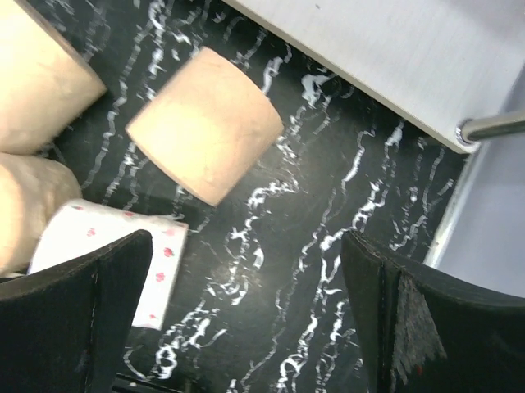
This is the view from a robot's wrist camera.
How far should the jaws open to grab the tan roll near column 207, row 127? Give it in millimetres. Answer: Roughly 107 millimeters.
